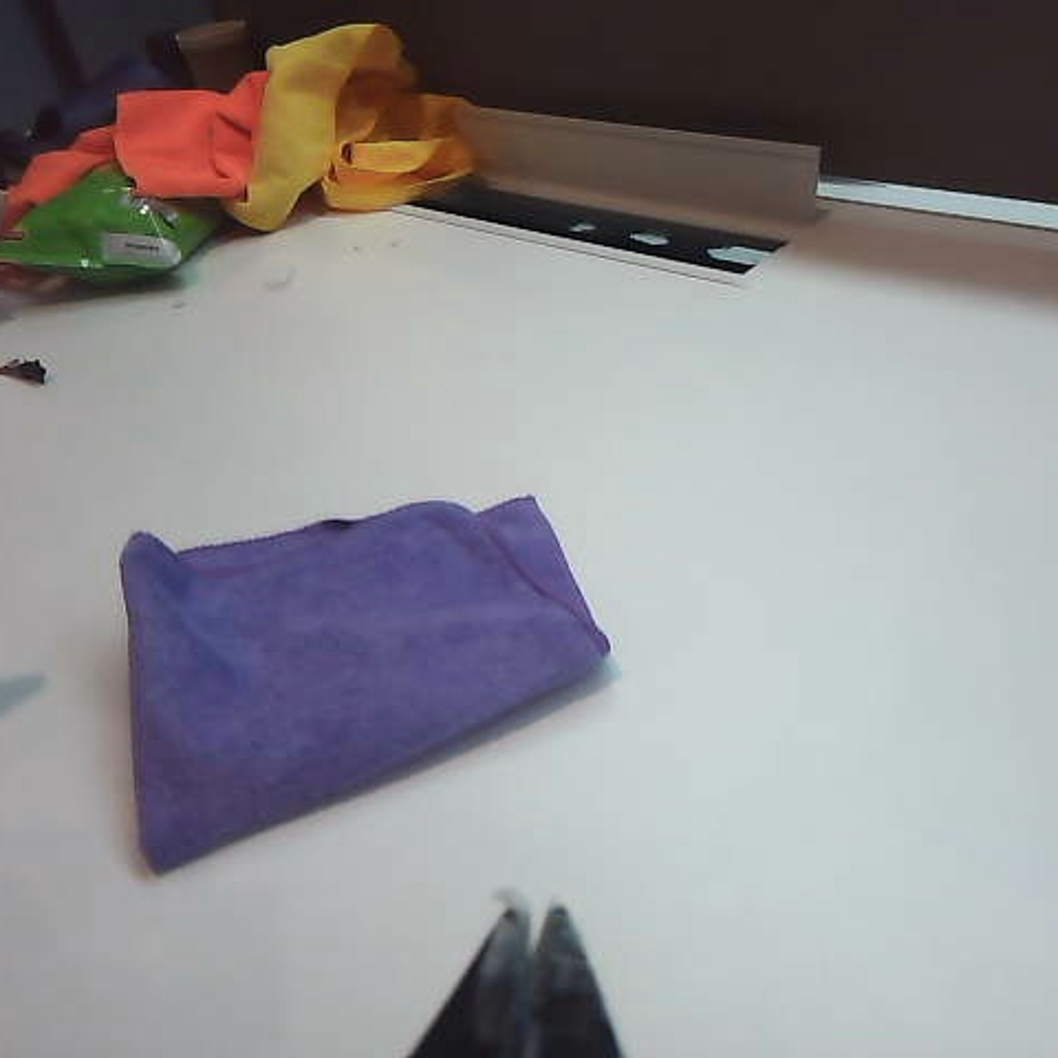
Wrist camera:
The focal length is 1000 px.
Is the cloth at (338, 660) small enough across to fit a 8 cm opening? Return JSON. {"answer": false}
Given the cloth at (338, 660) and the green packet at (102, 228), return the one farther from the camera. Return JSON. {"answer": "green packet"}
